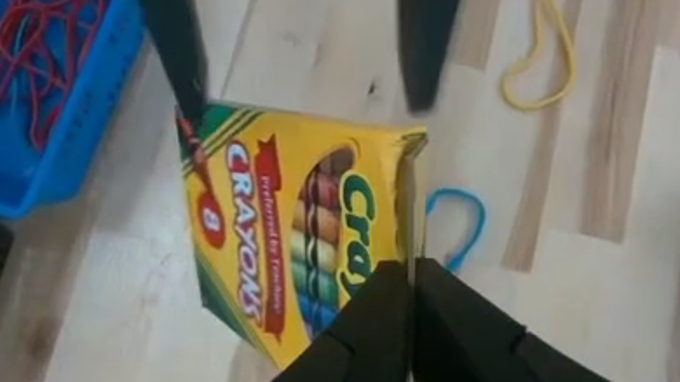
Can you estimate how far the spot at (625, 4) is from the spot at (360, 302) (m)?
Approx. 0.294 m.
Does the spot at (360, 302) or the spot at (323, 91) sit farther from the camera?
The spot at (323, 91).
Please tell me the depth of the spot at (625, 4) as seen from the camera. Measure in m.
Approx. 0.304 m.
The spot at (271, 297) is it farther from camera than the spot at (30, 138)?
No.
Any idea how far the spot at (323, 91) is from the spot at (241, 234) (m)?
Approx. 0.154 m.
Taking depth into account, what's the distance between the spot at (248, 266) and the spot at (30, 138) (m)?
Approx. 0.196 m.
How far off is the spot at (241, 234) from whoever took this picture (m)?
Approx. 0.162 m.
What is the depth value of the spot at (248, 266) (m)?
Approx. 0.163 m.
